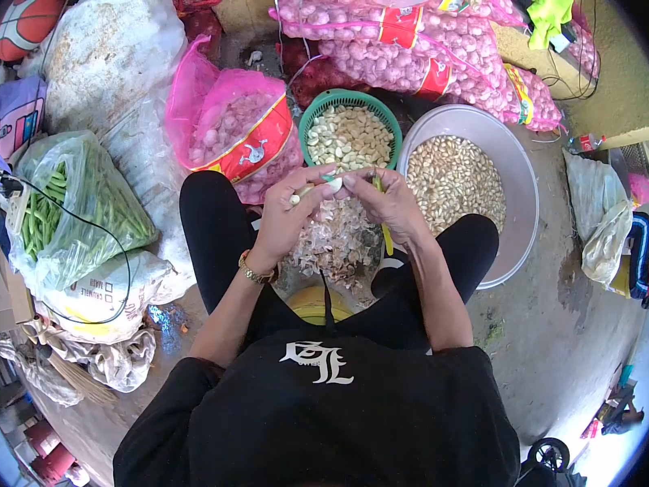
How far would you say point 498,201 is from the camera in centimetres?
80.1

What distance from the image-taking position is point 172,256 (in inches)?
21.86

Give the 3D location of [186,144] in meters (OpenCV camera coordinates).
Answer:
(-0.321, -0.236, 0.492)

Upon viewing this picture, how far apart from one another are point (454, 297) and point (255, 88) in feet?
2.029

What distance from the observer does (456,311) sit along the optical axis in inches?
12.72

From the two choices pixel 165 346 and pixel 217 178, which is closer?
pixel 217 178

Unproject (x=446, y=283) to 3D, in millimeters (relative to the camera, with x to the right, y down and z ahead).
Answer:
(175, 56, 325)

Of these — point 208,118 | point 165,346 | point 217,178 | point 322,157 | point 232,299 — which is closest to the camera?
point 232,299

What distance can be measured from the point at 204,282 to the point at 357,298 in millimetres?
568

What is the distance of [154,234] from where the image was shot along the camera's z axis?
479 millimetres

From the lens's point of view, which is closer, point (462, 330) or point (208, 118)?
point (462, 330)

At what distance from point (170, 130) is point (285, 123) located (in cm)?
27.4

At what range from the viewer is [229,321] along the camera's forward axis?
305 millimetres

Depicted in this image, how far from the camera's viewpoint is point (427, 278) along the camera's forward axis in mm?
330

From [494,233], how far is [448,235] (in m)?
0.101

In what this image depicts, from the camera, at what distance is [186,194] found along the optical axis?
1.245 feet

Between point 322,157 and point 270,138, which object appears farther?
point 322,157

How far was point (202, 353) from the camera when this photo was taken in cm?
30.1

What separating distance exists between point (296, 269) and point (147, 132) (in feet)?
2.014

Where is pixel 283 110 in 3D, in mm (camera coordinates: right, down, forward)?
(-92, -307, 515)

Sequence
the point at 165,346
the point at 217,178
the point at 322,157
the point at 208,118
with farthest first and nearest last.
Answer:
the point at 165,346, the point at 322,157, the point at 208,118, the point at 217,178

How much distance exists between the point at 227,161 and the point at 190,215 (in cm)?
20.0

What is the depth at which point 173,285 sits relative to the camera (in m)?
0.617
